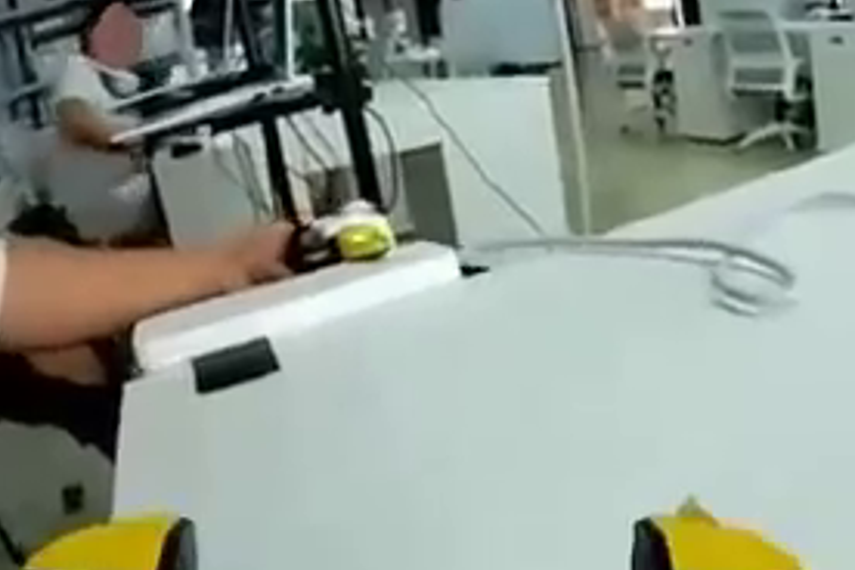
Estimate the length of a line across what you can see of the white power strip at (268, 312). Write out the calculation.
Actual span ≈ 22.3 cm
Endpoints: (135, 350), (457, 259)
Span in pixels = √((457 − 135)² + (350 − 259)²) = 335 px
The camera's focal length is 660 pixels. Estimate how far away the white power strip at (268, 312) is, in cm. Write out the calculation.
Depth = focal length × actual span ÷ span in pixels = 660 × 22.3 ÷ 335 = 43.9 cm
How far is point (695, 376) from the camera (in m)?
0.269
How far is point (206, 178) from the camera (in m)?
1.683
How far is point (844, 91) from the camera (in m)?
2.818
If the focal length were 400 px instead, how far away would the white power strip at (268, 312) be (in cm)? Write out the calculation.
Depth = focal length × actual span ÷ span in pixels = 400 × 22.3 ÷ 335 = 26.6 cm
